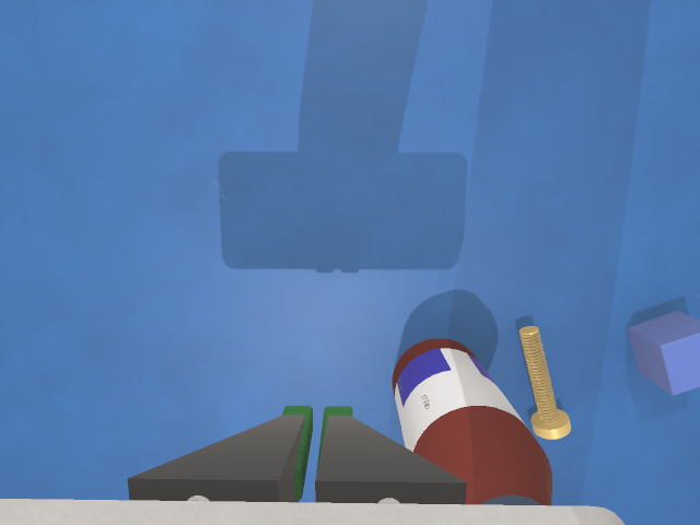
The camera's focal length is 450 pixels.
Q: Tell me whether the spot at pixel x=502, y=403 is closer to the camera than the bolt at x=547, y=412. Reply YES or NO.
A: YES
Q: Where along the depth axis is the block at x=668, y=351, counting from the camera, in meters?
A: 0.213
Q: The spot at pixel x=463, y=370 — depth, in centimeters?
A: 20.0
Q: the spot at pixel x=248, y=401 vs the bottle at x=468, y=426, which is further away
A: spot at pixel x=248, y=401
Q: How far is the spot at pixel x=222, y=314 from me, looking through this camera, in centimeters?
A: 23.6
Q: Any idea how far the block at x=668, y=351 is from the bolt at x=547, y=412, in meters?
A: 0.064
